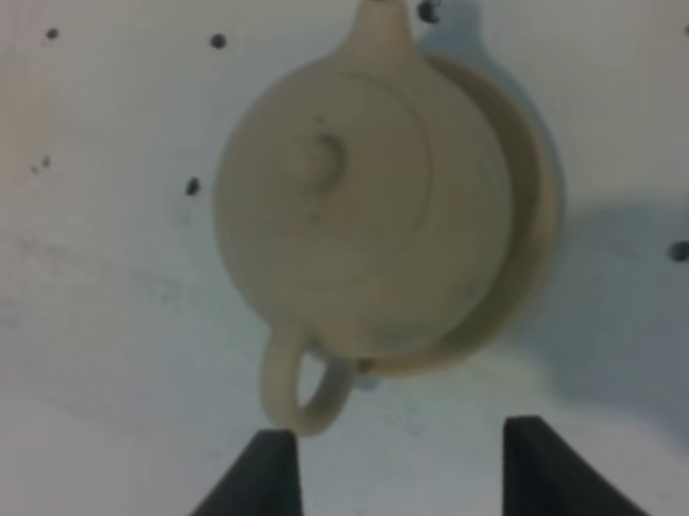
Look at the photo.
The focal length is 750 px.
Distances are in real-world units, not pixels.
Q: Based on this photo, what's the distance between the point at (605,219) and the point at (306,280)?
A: about 102mm
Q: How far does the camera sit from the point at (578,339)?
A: about 235mm
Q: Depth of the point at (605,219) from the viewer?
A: about 237mm
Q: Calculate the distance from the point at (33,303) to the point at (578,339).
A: about 207mm
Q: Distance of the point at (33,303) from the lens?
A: about 301mm
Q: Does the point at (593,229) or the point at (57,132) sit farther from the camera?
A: the point at (57,132)
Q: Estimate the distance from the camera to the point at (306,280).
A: about 198mm
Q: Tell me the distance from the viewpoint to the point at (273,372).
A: about 201mm
